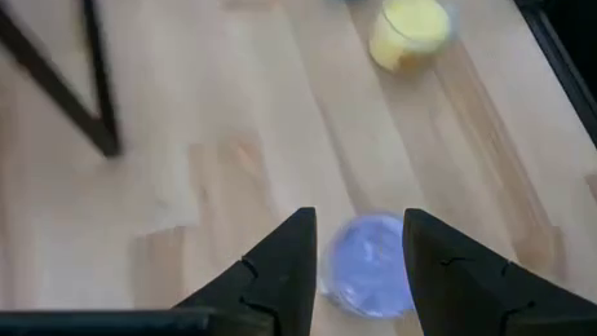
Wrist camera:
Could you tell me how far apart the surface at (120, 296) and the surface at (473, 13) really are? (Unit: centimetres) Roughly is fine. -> 32
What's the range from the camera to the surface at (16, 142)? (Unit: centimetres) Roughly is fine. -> 25
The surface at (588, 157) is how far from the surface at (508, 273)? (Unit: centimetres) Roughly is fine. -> 28
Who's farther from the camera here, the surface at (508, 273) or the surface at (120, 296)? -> surface at (120, 296)
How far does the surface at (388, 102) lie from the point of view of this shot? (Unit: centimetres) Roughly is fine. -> 29
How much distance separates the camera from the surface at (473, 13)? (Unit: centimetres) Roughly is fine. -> 32
